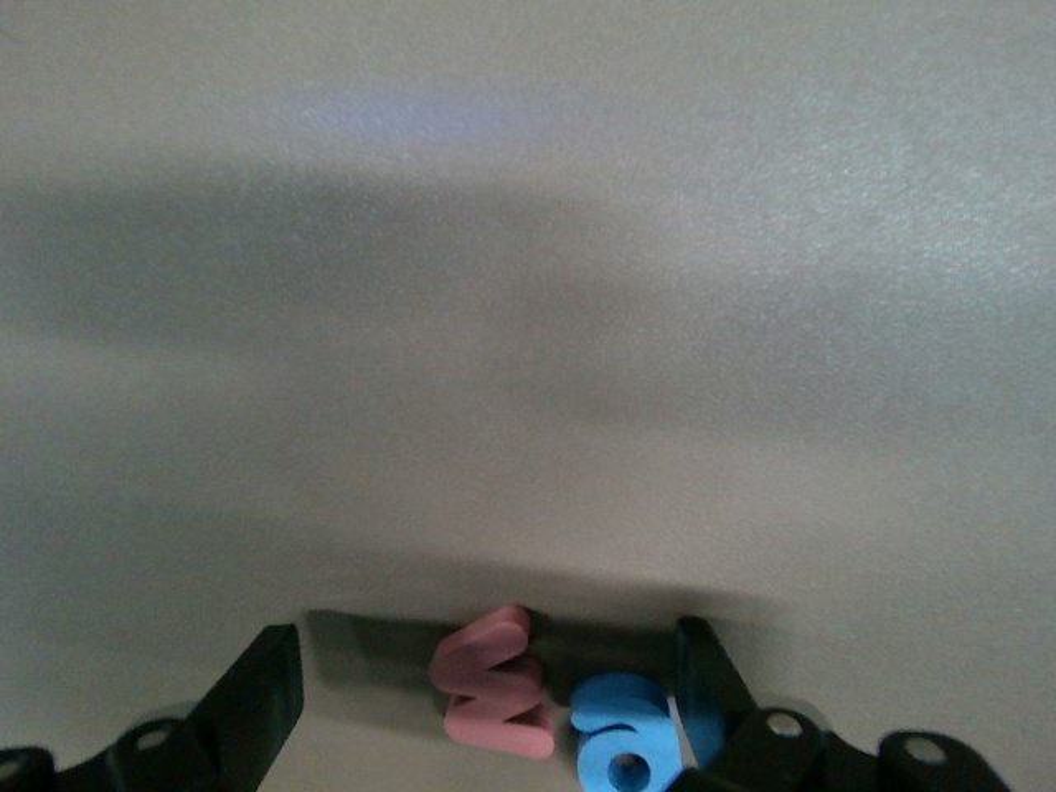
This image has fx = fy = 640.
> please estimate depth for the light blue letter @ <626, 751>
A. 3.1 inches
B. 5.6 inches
B
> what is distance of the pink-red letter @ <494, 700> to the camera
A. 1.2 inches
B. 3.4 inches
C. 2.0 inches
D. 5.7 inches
D
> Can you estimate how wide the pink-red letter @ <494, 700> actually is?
0.9 inches
